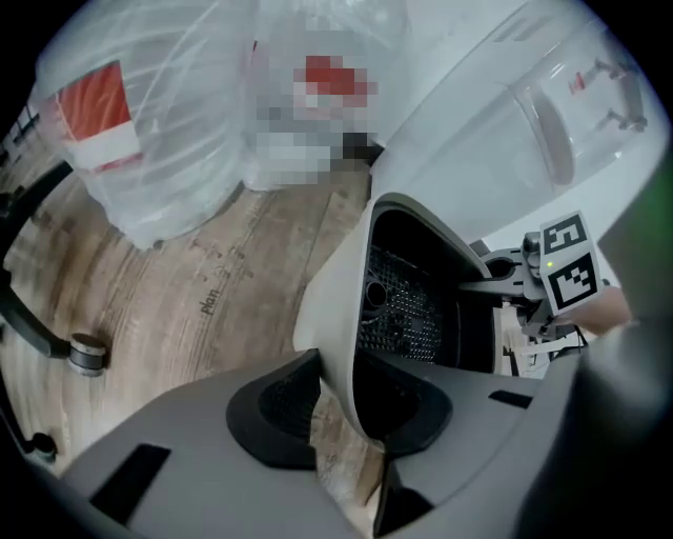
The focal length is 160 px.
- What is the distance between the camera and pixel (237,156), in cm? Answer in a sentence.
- The z-distance from the camera to pixel (237,156) is 22.1 centimetres.
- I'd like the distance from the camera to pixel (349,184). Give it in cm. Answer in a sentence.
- The distance from the camera to pixel (349,184) is 41.0 centimetres.
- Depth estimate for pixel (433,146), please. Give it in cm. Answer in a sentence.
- Seen from the camera, pixel (433,146) lies at a depth of 21.5 centimetres.
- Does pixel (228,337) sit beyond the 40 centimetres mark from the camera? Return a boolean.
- false
